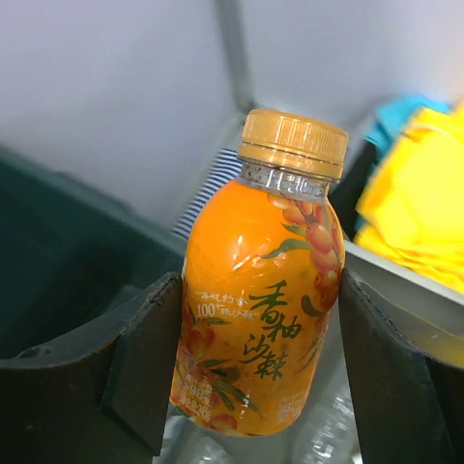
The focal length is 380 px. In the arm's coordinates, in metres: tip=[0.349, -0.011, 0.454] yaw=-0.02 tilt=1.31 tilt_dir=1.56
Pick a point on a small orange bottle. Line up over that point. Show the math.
Small orange bottle: pixel (258, 271)
Spot straight below the gripper: (260, 281)
Gap right in the picture ≈ 0.001 m
Gap up in the picture ≈ -0.008 m, after correcting for the viewing angle (in raw pixels, the point is above the landing spot)
Picture right, in the arm's axes = (cos(yaw), sin(yaw)) = (cos(-0.02), sin(-0.02)) = (1.000, -0.020)
Picture up, in the arm's axes = (-sin(yaw), cos(yaw)) = (0.020, 1.000)
Move = gap right × picture right + gap up × picture up = 0.001 × (1.000, -0.020) + (-0.008) × (0.020, 1.000) = (0.001, -0.008) m
New position = tip + move = (0.349, -0.011) + (0.001, -0.008) = (0.350, -0.019) m
Distance to move = √(0.001² + (-0.008)²) = 0.008 m
Already lined up (within 0.02 m)? 0.008 < 0.02, so yes
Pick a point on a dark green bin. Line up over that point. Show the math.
Dark green bin: pixel (21, 261)
Spot straight below the gripper: (260, 281)
Gap right in the picture ≈ -0.283 m
Gap up in the picture ≈ 0.103 m
Picture right, in the arm's axes = (cos(yaw), sin(yaw)) = (cos(-0.02), sin(-0.02)) = (1.000, -0.020)
Picture up, in the arm's axes = (-sin(yaw), cos(yaw)) = (0.020, 1.000)
Move = gap right × picture right + gap up × picture up = -0.283 × (1.000, -0.020) + 0.103 × (0.020, 1.000) = (-0.281, 0.109) m
New position = tip + move = (0.349, -0.011) + (-0.281, 0.109) = (0.068, 0.098) m
Distance to move = √((-0.281)² + 0.109²) = 0.301 m
Already lined up (within 0.02 m)? 0.301 ≥ 0.02, so no
